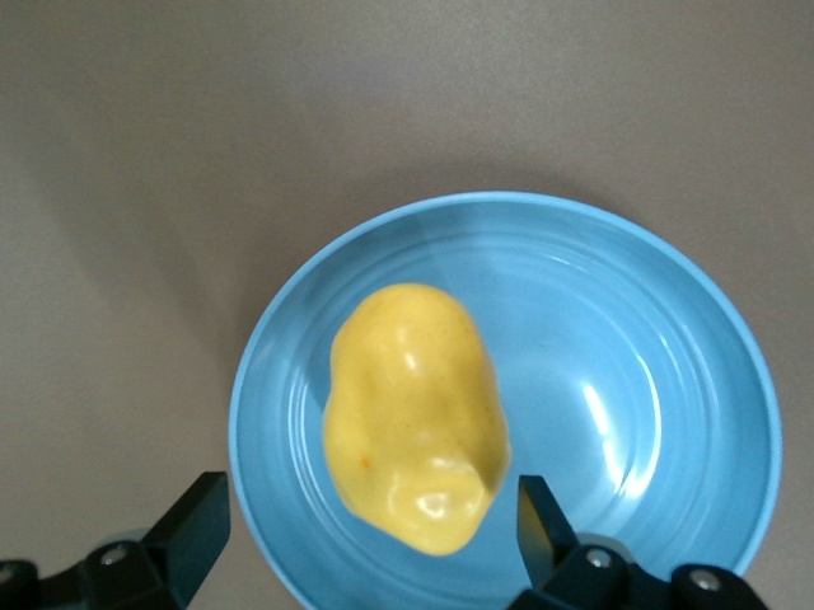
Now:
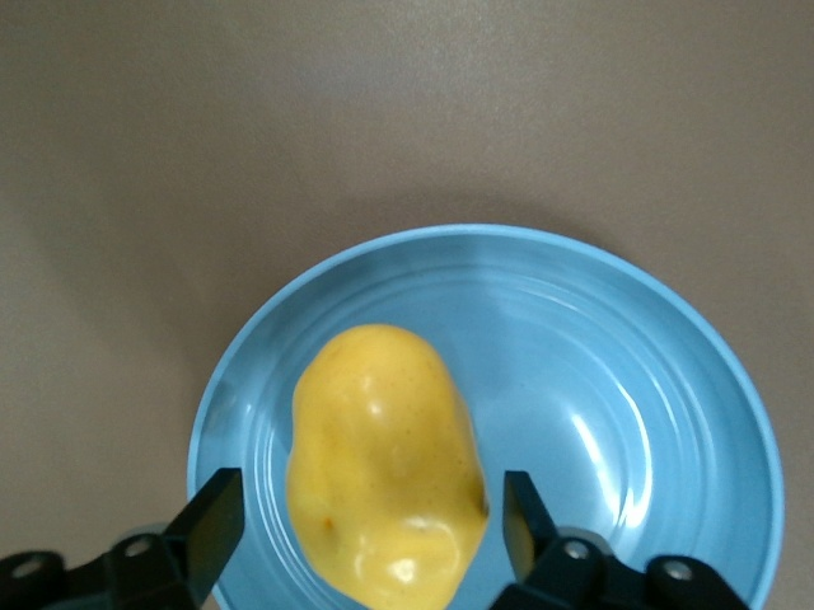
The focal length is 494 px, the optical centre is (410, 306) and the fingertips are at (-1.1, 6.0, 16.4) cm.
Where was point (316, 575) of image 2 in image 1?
[348, 512]
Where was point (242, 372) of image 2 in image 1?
[279, 331]
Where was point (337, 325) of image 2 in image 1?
[370, 286]
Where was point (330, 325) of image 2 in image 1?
[363, 286]
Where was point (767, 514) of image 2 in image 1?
[764, 472]
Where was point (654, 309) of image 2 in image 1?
[669, 276]
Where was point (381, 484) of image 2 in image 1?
[416, 425]
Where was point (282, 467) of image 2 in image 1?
[315, 417]
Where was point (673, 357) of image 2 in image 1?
[684, 322]
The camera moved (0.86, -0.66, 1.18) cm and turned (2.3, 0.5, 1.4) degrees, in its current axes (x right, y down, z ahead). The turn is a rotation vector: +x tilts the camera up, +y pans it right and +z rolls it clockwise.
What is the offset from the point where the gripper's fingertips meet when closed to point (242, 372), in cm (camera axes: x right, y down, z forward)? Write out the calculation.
Same point in image 1: (279, 331)
Lens distortion: small
Without the rotation = (279, 331) rotated by (-2.3, -0.5, -1.4) degrees = (275, 354)
Shift in x = 275 - 242 = 33 px
Pixels from centre = 275 - 410 = -135 px
Depth = (focal length * move right - pixels from centre * move ahead) / shift = (494 * 0.86 - (-135) * 1.18) / 33 = (424.84 - (-159.3)) / 33 = 584.14 / 33 = 17.7 cm
Right of the camera = (x - centre x) * depth / focal length = (242 - 410) * 17.7 / 494 = -6.0 cm
Down from the camera = (y - centre y) * depth / focal length = (372 - 306) * 17.7 / 494 = 2.4 cm
From the fingertips = (right, down, depth) - fingertips = (-6.0, 2.4, 17.7) - (-1.1, 6.0, 16.4) = (-4.9, -3.6, 1.3) cm
Between the fingers? no
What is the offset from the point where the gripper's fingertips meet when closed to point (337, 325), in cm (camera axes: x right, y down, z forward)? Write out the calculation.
Same point in image 1: (370, 286)
Lens distortion: small
Without the rotation = (370, 286) rotated by (-2.3, -0.5, -1.4) degrees = (365, 307)
Shift in x = 365 - 337 = 28 px
Pixels from centre = 365 - 410 = -45 px
Depth = (focal length * move right - pixels from centre * move ahead) / shift = (494 * 0.86 - (-45) * 1.18) / 28 = (424.84 - (-53.1)) / 28 = 477.94 / 28 = 17.1 cm
Right of the camera = (x - centre x) * depth / focal length = (337 - 410) * 17.1 / 494 = -2.5 cm
Down from the camera = (y - centre y) * depth / focal length = (325 - 306) * 17.1 / 494 = 0.7 cm
From the fingertips = (right, down, depth) - fingertips = (-2.5, 0.7, 17.1) - (-1.1, 6.0, 16.4) = (-1.4, -5.3, 0.7) cm
Between the fingers? no
